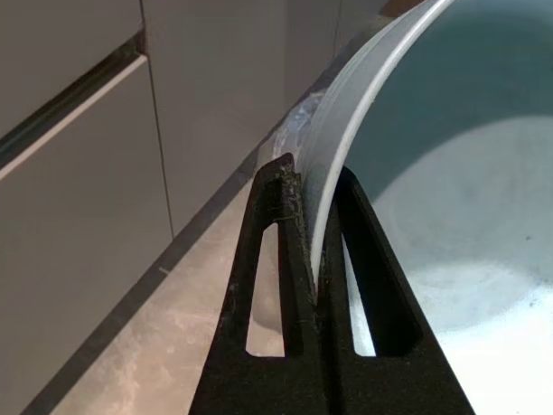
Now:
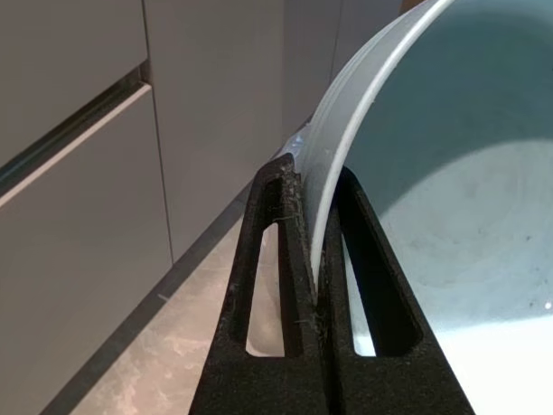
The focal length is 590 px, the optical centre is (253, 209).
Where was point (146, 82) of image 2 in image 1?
[142, 53]
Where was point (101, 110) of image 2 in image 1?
[95, 84]
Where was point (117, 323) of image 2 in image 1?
[117, 299]
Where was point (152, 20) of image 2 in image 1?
out of view
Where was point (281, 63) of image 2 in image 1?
[284, 30]
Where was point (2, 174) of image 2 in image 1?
out of view
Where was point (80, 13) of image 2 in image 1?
out of view
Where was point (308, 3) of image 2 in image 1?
out of view
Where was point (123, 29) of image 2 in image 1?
out of view
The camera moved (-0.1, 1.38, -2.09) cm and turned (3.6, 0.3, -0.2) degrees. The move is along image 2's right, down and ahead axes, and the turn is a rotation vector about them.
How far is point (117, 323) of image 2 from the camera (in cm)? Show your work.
Match in image 1: (117, 299)
Lens distortion: small
With the camera's turn undone = (117, 299) rotated by (-3.6, -0.3, 0.2) degrees = (112, 337)
Shift in y = 337 − 323 = 14 px
Pixels from centre = 337 − 209 = 128 px
Depth = (focal length × move down − pixels from centre × move ahead) / shift = (590 × 1.38 − 128 × (-2.09)) / 14 = (814.2 − (-267.52)) / 14 = 1081.72 / 14 = 77.3 cm
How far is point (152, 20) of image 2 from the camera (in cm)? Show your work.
Match in image 1: out of view, so can't triangulate
Depth ≈ 56.8 cm
